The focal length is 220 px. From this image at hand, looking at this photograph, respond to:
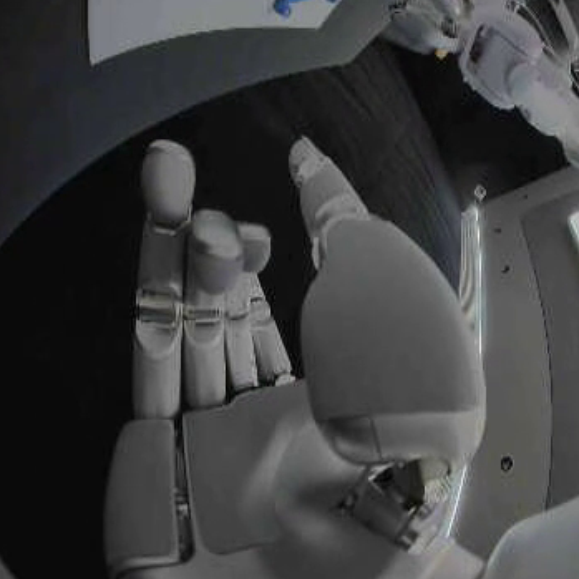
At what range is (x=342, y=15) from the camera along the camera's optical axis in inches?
12.08

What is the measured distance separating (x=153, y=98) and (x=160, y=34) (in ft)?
0.29

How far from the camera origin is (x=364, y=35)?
0.46m

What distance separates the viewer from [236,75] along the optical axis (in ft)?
0.96

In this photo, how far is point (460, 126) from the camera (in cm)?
206.5

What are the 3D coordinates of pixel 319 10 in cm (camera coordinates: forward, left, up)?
(24.8, -4.7, 36.4)

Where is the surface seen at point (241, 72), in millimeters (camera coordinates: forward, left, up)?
(295, 84, 287)

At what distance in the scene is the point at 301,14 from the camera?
235 mm

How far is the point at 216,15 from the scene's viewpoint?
15.6 centimetres

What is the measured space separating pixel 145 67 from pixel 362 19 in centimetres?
51.9

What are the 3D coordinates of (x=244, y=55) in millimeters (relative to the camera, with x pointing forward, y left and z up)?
(260, 72, 282)

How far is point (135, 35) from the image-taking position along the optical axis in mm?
113

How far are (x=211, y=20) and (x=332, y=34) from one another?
35.3cm

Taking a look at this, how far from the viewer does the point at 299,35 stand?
29.7 centimetres

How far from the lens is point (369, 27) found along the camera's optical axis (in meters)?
0.42
